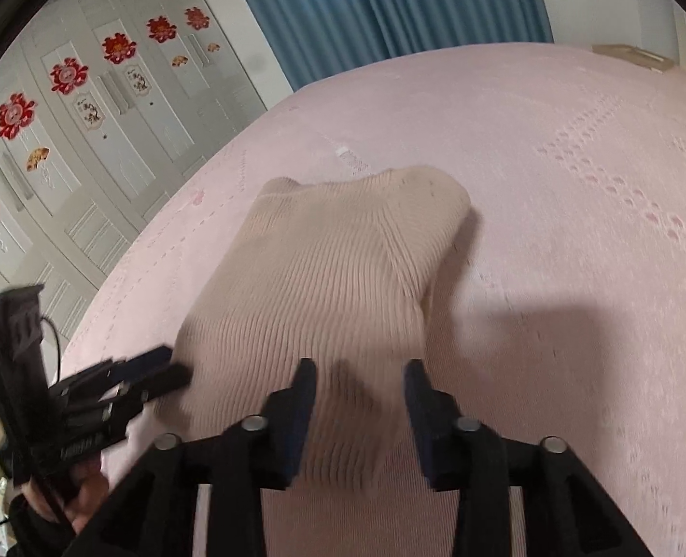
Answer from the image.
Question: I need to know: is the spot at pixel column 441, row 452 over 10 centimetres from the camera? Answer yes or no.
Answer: No.

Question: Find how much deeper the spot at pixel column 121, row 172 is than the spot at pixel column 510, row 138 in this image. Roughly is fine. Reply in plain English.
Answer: That's about 95 centimetres.

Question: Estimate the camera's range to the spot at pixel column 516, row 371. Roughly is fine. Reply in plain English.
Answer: The spot at pixel column 516, row 371 sits about 14 centimetres away.

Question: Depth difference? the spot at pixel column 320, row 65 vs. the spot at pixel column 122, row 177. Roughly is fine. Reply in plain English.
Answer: The spot at pixel column 320, row 65 is farther by 52 centimetres.

